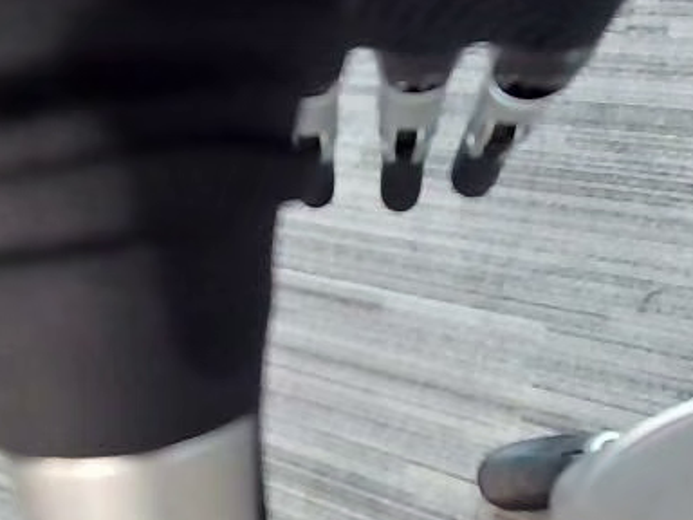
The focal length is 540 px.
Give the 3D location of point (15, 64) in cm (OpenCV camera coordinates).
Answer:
(-2.8, -1.6, 4.6)

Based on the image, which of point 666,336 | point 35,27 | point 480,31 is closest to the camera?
point 35,27

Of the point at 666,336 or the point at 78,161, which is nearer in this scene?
the point at 78,161

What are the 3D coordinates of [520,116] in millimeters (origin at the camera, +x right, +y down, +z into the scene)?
(49, -40, 164)

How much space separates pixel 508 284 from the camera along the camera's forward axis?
547 mm

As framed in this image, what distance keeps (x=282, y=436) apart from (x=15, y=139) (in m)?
0.58

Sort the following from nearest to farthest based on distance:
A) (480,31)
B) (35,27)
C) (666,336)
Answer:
(35,27) → (480,31) → (666,336)

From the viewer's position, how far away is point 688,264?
504 mm

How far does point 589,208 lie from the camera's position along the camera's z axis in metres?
0.54

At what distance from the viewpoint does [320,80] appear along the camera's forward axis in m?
0.07

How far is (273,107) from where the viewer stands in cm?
6.1

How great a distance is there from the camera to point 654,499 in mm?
192

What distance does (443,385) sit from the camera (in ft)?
1.78

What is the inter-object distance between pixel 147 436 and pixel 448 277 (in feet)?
1.73

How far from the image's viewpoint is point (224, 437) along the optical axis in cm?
5.8

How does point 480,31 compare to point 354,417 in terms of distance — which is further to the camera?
point 354,417

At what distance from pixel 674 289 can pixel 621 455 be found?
32.6cm

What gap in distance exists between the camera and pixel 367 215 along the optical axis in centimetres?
61.0

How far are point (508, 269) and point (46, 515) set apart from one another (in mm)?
531

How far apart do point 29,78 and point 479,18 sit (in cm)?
6.3

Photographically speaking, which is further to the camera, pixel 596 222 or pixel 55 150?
pixel 596 222

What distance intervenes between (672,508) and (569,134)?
1.454 ft

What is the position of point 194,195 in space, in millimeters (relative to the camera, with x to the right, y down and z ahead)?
(-15, -6, 53)
